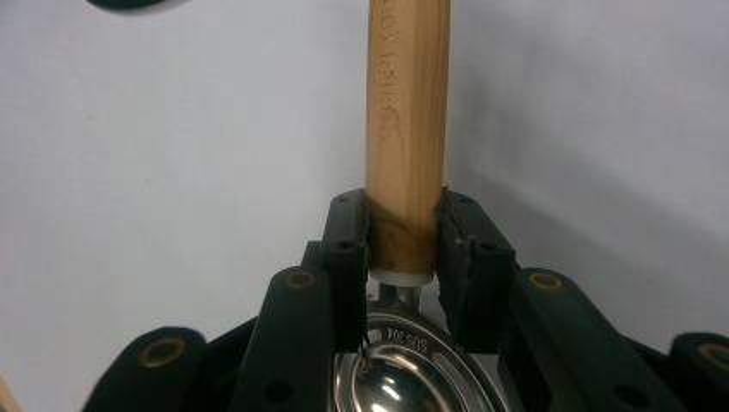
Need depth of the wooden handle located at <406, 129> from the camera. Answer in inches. 3.6 inches.
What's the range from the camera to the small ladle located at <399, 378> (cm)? 8.8 centimetres.
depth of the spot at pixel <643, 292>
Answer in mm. 120 millimetres.
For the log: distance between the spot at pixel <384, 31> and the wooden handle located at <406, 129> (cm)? 2.4 centimetres.
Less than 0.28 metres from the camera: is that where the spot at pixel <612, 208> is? Yep.
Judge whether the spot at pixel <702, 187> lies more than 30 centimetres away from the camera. Nope.
